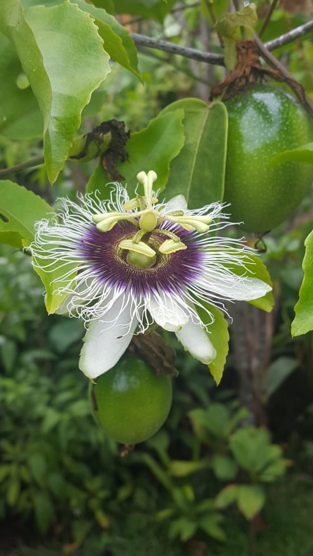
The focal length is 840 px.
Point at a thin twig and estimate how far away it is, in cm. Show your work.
Location: (178, 49)
Edges: (132, 37), (223, 61)
Size in the image = √((223 - 132)² + (61 - 37)²) = 94 px
Physical size ≈ 4.0 cm
Depth = focal length · physical size / size in the image = 840 · 4.0 / 94 = 35.7 cm
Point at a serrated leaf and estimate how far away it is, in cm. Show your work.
Location: (200, 153)
Edges: (196, 207), (203, 102)
Size in the image = √((203 - 196)² + (207 - 102)²) = 105 px
Physical size ≈ 4.2 cm
Depth = focal length · physical size / size in the image = 840 · 4.2 / 105 = 33.6 cm
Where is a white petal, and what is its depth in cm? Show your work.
Location: (107, 340)
Edges: (86, 375), (129, 303)
Size in the image = √((129 - 86)² + (375 - 303)²) = 84 px
Physical size ≈ 3.0 cm
Depth = focal length · physical size / size in the image = 840 · 3.0 / 84 = 30.0 cm
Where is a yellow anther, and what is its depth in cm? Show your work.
Location: (137, 247)
Edges: (119, 243), (155, 252)
Size in the image = √((155 - 119)² + (252 - 243)²) = 37 px
Physical size ≈ 1.3 cm
Depth = focal length · physical size / size in the image = 840 · 1.3 / 37 = 29.5 cm
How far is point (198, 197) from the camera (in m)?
0.33
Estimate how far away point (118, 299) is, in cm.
31.3
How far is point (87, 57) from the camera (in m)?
0.27
